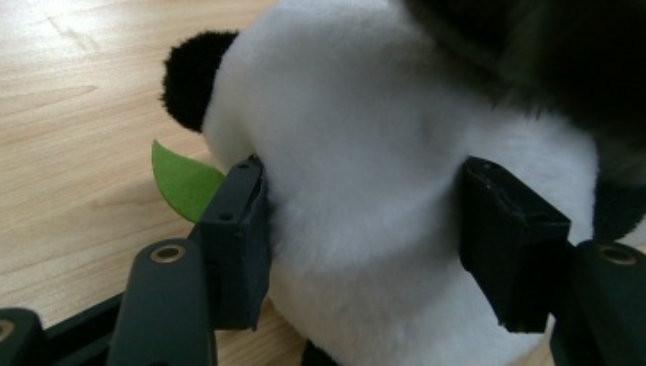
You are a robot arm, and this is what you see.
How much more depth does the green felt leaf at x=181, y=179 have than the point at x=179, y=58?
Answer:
4.9 cm.
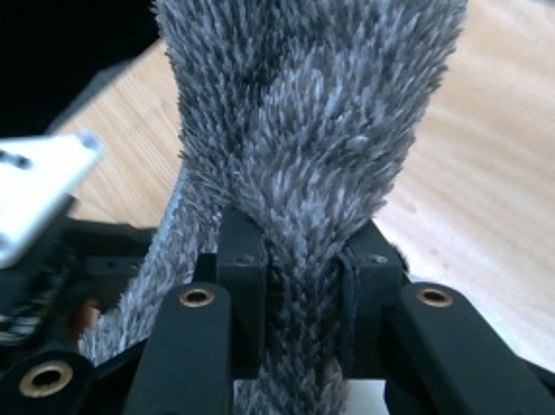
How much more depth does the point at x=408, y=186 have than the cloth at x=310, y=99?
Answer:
19.5 cm.
